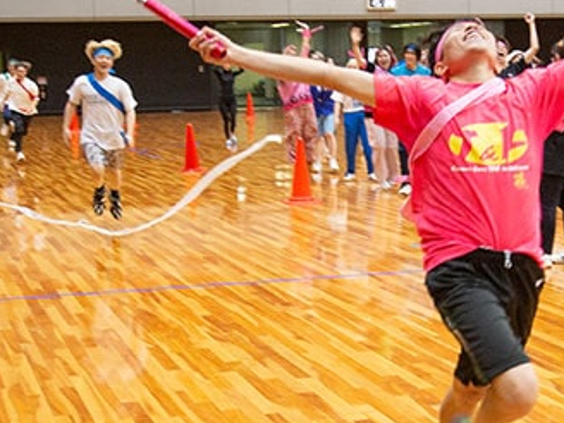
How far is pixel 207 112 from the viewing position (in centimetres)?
3216

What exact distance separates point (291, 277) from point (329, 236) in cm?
197

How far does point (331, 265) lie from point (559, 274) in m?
1.93

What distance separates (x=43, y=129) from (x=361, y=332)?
21.5 m

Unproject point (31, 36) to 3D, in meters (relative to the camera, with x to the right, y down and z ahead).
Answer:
(-6.86, -4.77, 30.53)

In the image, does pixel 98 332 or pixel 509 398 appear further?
pixel 98 332

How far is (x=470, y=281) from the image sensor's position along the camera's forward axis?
362 centimetres

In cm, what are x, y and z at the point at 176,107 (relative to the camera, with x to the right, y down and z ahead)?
(-312, -307, 3262)

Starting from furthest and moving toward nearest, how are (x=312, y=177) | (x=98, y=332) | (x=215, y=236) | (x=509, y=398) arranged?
(x=312, y=177) > (x=215, y=236) > (x=98, y=332) > (x=509, y=398)

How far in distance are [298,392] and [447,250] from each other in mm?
2335

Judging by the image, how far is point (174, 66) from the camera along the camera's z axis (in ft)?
105

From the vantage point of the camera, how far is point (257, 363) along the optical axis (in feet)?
21.0

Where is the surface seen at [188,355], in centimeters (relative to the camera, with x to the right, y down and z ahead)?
(-57, 88, 664)

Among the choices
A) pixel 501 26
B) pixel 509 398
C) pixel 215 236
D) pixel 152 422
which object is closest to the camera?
pixel 509 398

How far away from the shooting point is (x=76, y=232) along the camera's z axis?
11516 millimetres

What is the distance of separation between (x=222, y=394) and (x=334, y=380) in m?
0.63

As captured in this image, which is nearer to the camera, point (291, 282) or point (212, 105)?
point (291, 282)

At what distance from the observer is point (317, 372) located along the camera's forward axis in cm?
617

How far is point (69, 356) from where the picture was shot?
6.66m

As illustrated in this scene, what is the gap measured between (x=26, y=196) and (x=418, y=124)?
11.3m

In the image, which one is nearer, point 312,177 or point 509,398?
point 509,398

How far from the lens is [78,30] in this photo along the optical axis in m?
30.7

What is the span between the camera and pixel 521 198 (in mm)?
3670
